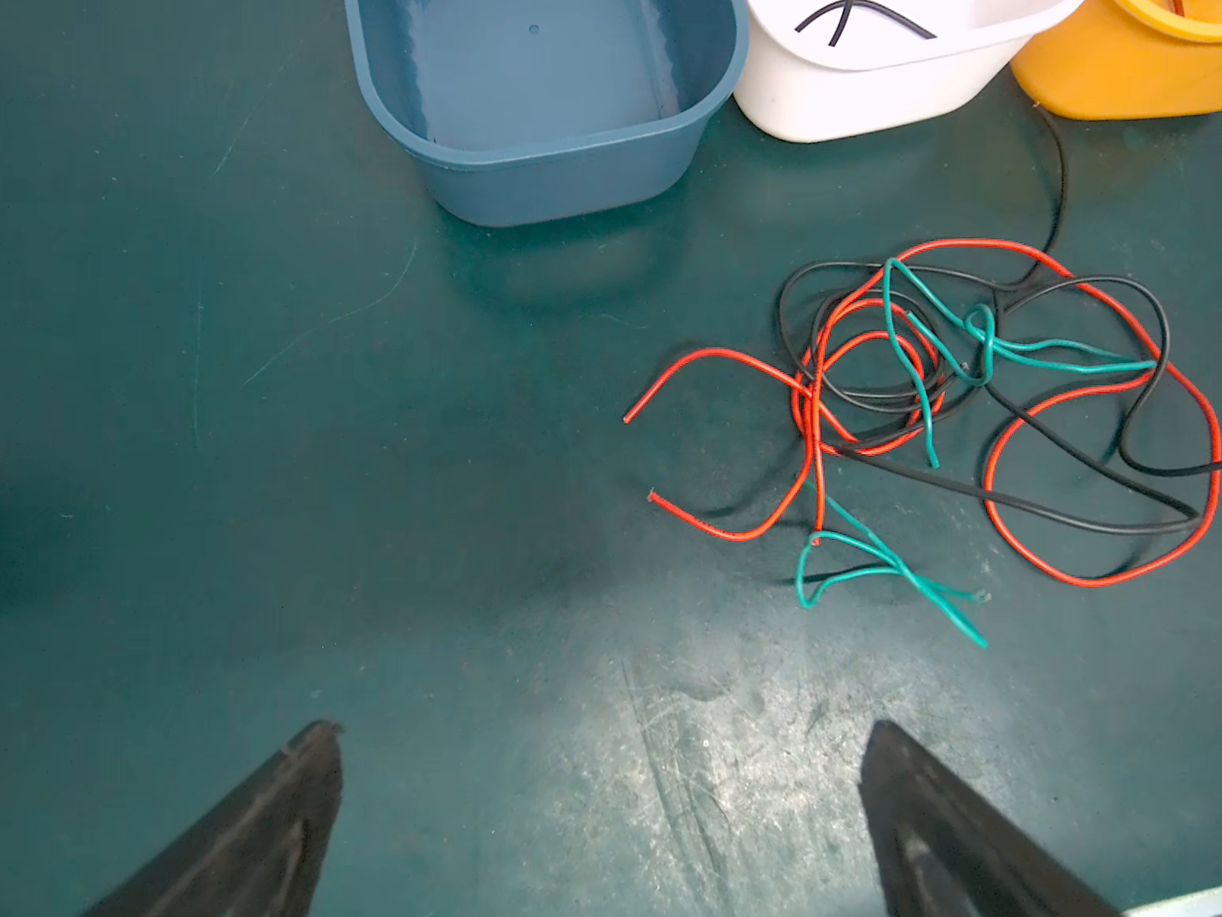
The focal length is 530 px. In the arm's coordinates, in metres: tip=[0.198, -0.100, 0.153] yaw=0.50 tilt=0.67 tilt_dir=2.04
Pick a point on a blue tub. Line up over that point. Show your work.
Blue tub: at (546, 103)
Spot straight below the gripper: (582, 649)
Error right in the image ≈ -0.020 m
Error up in the image ≈ 0.262 m
Image right, in the arm's axes = (cos(yaw), sin(yaw)) = (cos(0.50), sin(0.50)) = (0.878, 0.479)
Image up, in the arm's axes = (-sin(yaw), cos(yaw)) = (-0.479, 0.878)
Move = error right × image right + error up × image up = -0.020 × (0.878, 0.479) + 0.262 × (-0.479, 0.878) = (-0.143, 0.220) m
Target = tip + move = (0.198, -0.100) + (-0.143, 0.220) = (0.055, 0.120) m
Distance to move = √((-0.143)² + 0.220²) = 0.262 m
Lined up before the move (within 0.02 m)? 0.262 ≥ 0.02, so no
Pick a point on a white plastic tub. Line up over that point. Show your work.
White plastic tub: at (820, 90)
Spot straight below the gripper: (582, 649)
Error right in the image ≈ 0.108 m
Error up in the image ≈ 0.234 m
Image right, in the arm's axes = (cos(yaw), sin(yaw)) = (cos(0.50), sin(0.50)) = (0.878, 0.479)
Image up, in the arm's axes = (-sin(yaw), cos(yaw)) = (-0.479, 0.878)
Move = error right × image right + error up × image up = 0.108 × (0.878, 0.479) + 0.234 × (-0.479, 0.878) = (-0.017, 0.257) m
Target = tip + move = (0.198, -0.100) + (-0.017, 0.257) = (0.181, 0.157) m
Distance to move = √((-0.017)² + 0.257²) = 0.258 m
Lined up before the move (within 0.02 m)? 0.258 ≥ 0.02, so no
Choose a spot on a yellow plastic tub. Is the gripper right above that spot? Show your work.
Yellow plastic tub: at (1130, 61)
Spot straight below the gripper: (582, 649)
Error right in the image ≈ 0.260 m
Error up in the image ≈ 0.252 m
Image right, in the arm's axes = (cos(yaw), sin(yaw)) = (cos(0.50), sin(0.50)) = (0.878, 0.479)
Image up, in the arm's axes = (-sin(yaw), cos(yaw)) = (-0.479, 0.878)
Move = error right × image right + error up × image up = 0.260 × (0.878, 0.479) + 0.252 × (-0.479, 0.878) = (0.108, 0.346) m
Target = tip + move = (0.198, -0.100) + (0.108, 0.346) = (0.306, 0.246) m
Distance to move = √(0.108² + 0.346²) = 0.362 m
Lined up (within 0.02 m)? 0.362 ≥ 0.02, so no
